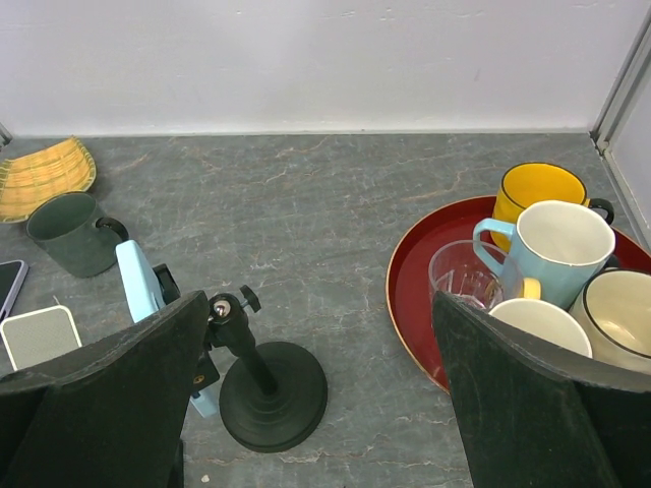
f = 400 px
How far are point (545, 202) and the stand @ (270, 391) from each other? Tell me briefly. The distance is about 33.0 centimetres.
What's the camera depth reading for point (309, 266)? Tell me briefly. It's about 51.9 centimetres away.
Any idea how far the blue phone @ (137, 290) is from point (117, 450)? Tell me briefly. Approximately 15.3 centimetres.
How far back from the lens is point (465, 411)? Tell me briefly. Maybe 11.6 centimetres.
What's the z-distance of the stand @ (270, 391) from the camera? Tell me briefly. Estimated at 39.5 centimetres.
does point (417, 222) exceed 100 centimetres in distance from the camera no
In three-dimensional space, how far apart are point (417, 222) and point (465, 411)? Tell me briefly. Close to 41.0 centimetres.
